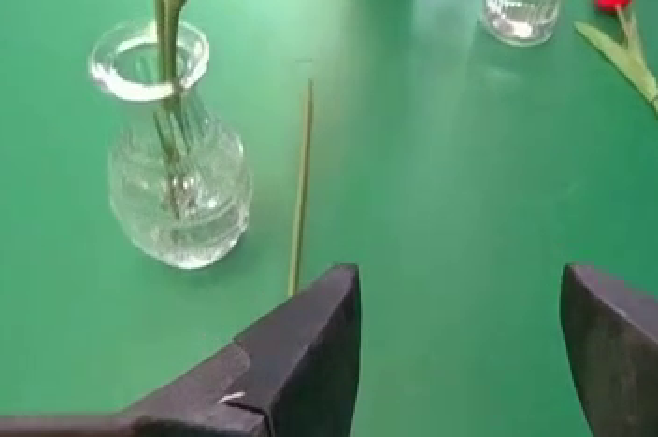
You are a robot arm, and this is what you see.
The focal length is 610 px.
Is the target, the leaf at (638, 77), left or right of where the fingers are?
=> Looks like right.
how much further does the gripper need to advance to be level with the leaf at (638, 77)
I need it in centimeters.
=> It's 40.2 centimeters.
